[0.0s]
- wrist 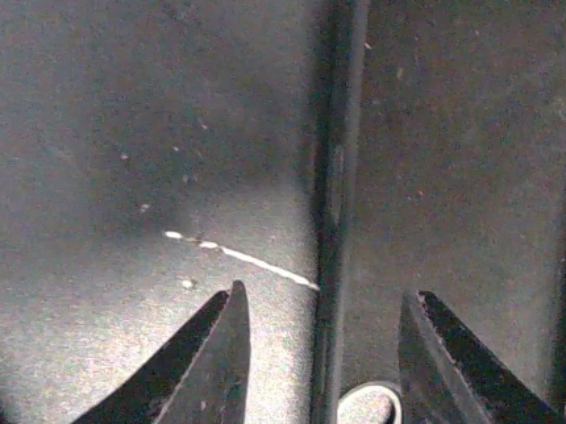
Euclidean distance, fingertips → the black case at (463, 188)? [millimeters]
60
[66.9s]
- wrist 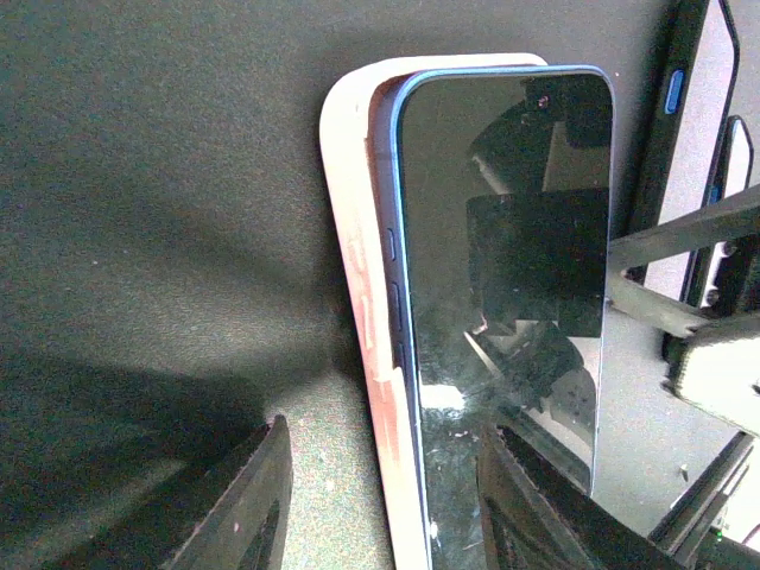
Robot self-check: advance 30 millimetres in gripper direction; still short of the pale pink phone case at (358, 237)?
no
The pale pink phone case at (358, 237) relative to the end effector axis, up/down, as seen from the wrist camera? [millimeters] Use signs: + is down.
-39
